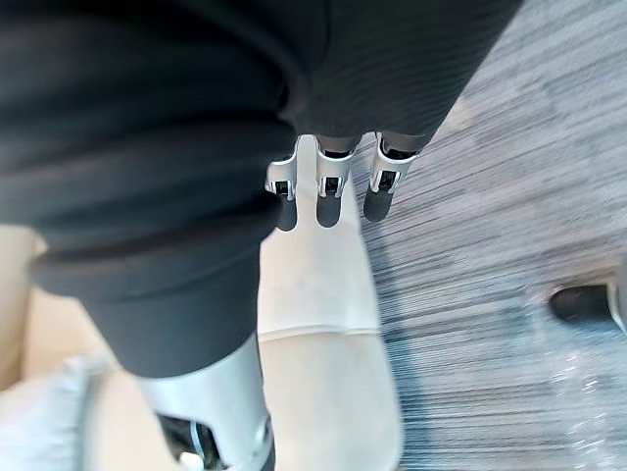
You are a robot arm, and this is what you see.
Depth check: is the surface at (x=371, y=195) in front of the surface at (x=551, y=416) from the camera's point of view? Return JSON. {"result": true}
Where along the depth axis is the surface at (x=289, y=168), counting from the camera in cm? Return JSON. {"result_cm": 13.7}
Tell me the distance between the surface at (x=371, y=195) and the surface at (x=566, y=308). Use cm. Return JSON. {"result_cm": 49.4}
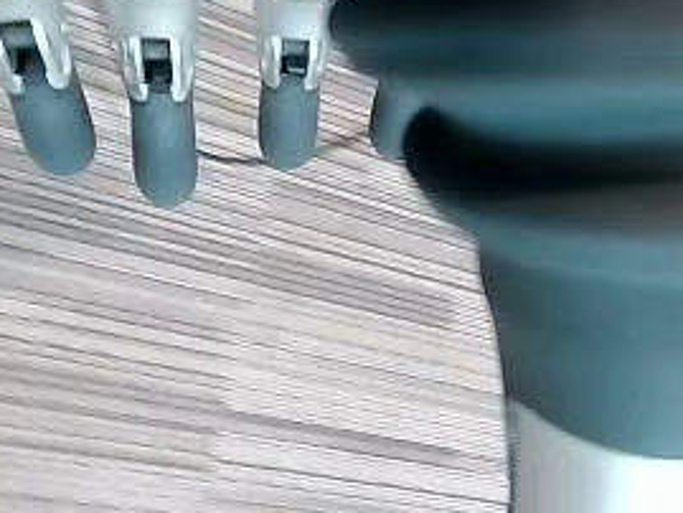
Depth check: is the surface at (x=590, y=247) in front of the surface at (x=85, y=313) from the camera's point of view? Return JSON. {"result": true}
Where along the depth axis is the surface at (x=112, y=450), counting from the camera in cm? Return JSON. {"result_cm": 56.7}
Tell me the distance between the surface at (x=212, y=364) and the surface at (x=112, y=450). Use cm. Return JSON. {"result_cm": 10.1}
